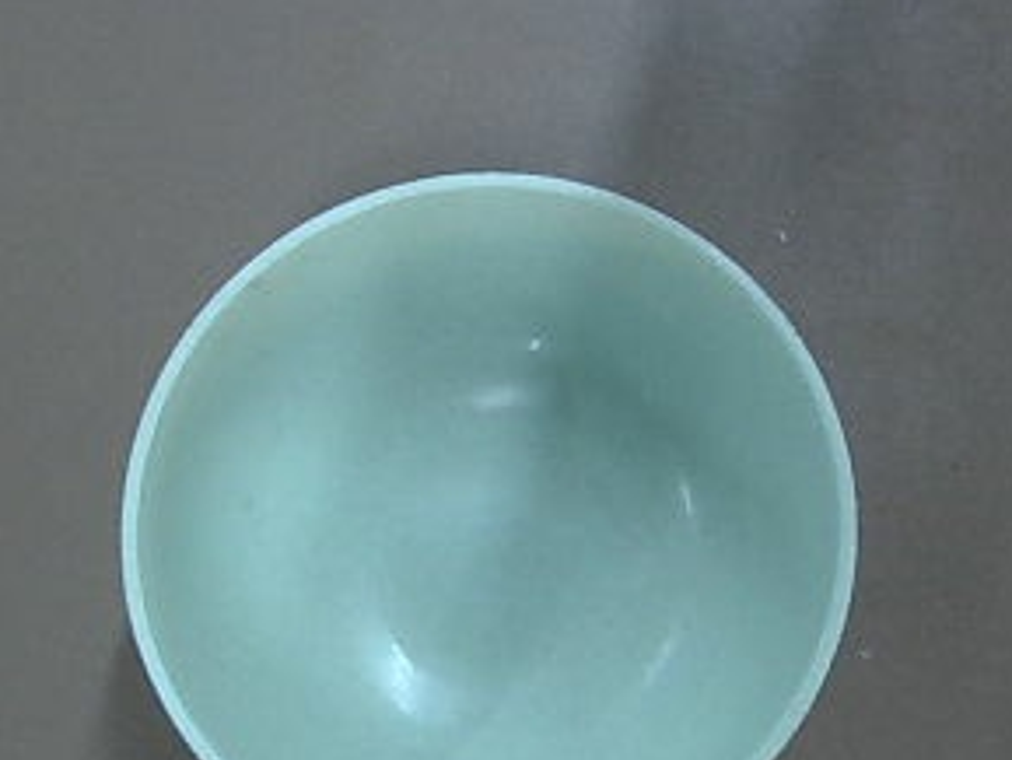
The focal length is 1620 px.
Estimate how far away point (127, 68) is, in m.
0.380
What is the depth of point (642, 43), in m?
0.380
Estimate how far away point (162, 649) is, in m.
0.297
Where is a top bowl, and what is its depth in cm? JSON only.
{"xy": [495, 492], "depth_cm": 35.1}
